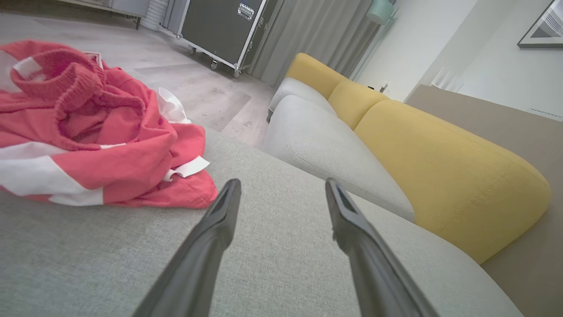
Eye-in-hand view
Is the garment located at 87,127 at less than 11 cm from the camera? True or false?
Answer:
False.
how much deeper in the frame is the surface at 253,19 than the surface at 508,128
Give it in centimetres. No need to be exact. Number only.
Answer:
124
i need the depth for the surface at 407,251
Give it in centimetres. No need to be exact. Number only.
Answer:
38
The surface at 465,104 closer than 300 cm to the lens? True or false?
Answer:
True.
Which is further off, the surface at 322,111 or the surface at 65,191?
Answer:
surface at 322,111
